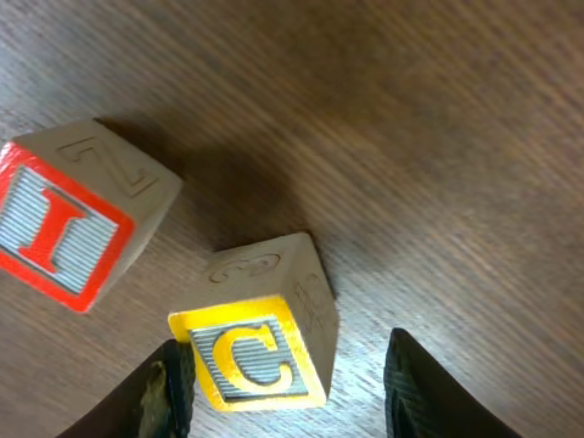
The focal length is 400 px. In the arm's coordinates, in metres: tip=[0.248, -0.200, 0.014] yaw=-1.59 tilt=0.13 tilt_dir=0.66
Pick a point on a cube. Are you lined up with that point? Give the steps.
Cube: at (78, 196)
Spot straight below the gripper: (272, 359)
Offset right in the picture ~ -0.039 m
Offset up in the picture ~ 0.041 m
Picture right, in the arm's axes = (cos(yaw), sin(yaw)) = (cos(-1.59), sin(-1.59)) = (-0.019, -1.000)
Picture up, in the arm's axes = (-sin(yaw), cos(yaw)) = (1.000, -0.019)
Move = offset right * picture right + offset up * picture up = -0.039 * (-0.019, -1.000) + 0.041 * (1.000, -0.019) = (0.042, 0.038) m
New position = tip + move = (0.248, -0.200) + (0.042, 0.038) = (0.290, -0.162) m
Distance to move = sqrt(0.042**2 + 0.038**2) = 0.057 m
Lined up (within 0.02 m)? 0.057 >= 0.02, so no
